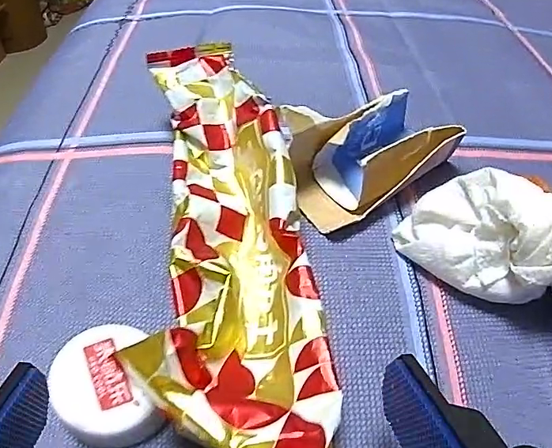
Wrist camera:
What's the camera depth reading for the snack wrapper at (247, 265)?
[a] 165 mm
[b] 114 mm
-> a
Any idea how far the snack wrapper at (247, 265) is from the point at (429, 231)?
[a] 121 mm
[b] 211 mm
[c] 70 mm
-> c
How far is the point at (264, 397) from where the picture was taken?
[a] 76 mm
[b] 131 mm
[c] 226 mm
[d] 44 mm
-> b
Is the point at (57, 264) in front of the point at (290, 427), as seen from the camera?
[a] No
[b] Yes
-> a
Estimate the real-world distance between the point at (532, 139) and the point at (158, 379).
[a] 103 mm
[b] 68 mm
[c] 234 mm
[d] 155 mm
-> c
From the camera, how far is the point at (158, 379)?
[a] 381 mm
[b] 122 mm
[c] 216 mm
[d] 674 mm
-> b
